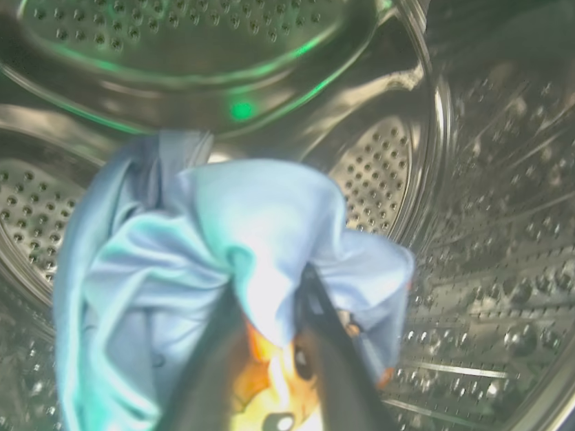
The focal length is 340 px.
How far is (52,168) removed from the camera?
0.312m

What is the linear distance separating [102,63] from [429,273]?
373 mm

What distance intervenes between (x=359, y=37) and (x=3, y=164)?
13.64 inches

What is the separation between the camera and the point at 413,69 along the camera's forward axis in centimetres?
33.7

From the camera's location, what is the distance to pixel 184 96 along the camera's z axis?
30.9 centimetres

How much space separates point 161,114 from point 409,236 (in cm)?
29.4

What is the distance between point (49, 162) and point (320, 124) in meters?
0.258

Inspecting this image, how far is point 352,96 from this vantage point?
1.111 ft

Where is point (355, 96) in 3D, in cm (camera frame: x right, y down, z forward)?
(6.7, -11.6, 33.9)

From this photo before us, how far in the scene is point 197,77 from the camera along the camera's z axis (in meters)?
0.304

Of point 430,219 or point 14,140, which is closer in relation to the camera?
point 14,140

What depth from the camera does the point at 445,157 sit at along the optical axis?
1.182ft

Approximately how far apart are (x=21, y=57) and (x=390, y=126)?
33.6cm

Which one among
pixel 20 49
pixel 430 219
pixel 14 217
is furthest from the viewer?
pixel 430 219

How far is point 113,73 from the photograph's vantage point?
0.291 m

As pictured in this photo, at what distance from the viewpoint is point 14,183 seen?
311 millimetres

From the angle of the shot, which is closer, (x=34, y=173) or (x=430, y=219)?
(x=34, y=173)

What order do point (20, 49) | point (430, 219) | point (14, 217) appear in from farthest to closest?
point (430, 219)
point (14, 217)
point (20, 49)

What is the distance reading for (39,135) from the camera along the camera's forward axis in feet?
0.978

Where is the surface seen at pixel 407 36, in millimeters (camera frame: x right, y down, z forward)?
(113, -167, 324)

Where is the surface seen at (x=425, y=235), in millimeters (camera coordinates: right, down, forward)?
(159, 24, 388)

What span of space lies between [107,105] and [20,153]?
93 millimetres
